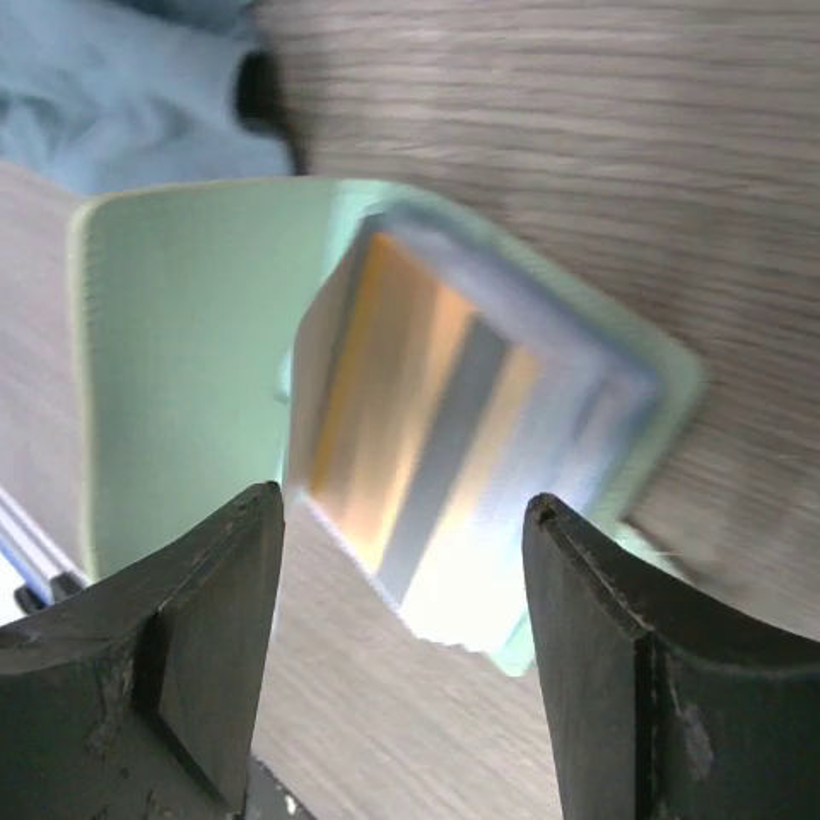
What is the depth gap between the gripper fingertips and the credit cards at pixel <453, 419>, along the approach direction only? -> about 0.9 in
What is the depth gap between the gripper fingertips and the card holder at pixel <187, 369>, along the approach direction only? -> about 1.1 in
Where does the card holder at pixel <187, 369> sit, left or right, with respect to the gripper? -> left
Relative to the gripper, how far over to the left or right is the credit cards at pixel <453, 419>? -> right: 0.5 in
